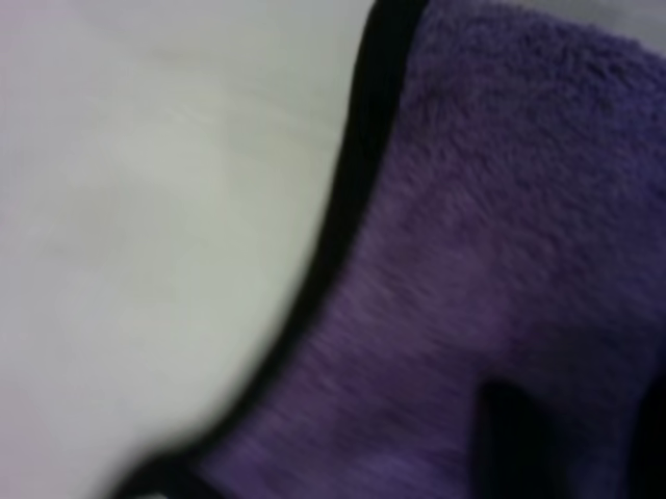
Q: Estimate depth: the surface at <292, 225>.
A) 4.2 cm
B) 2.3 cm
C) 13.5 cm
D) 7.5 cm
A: C
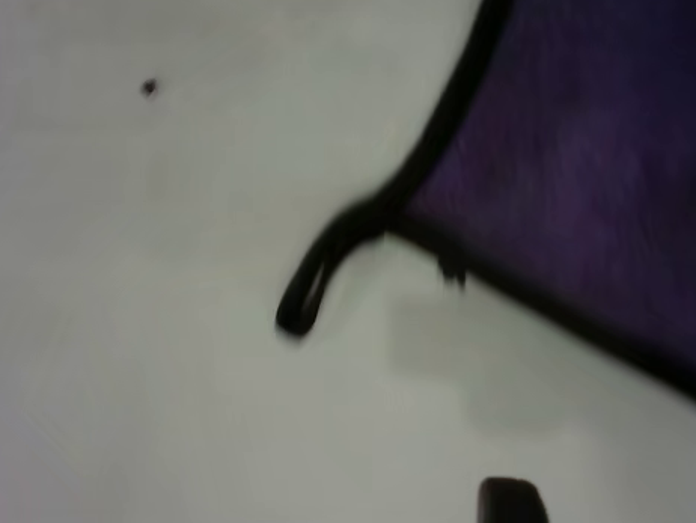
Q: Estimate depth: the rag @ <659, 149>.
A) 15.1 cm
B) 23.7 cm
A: B
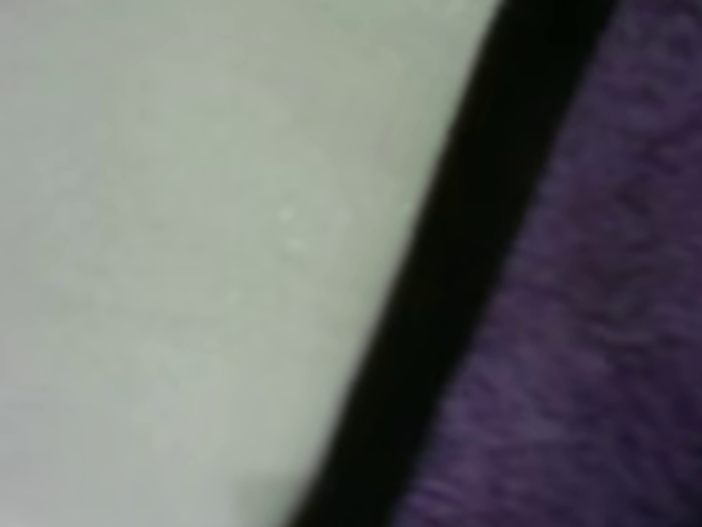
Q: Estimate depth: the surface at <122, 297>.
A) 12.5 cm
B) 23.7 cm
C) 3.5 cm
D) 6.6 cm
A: A
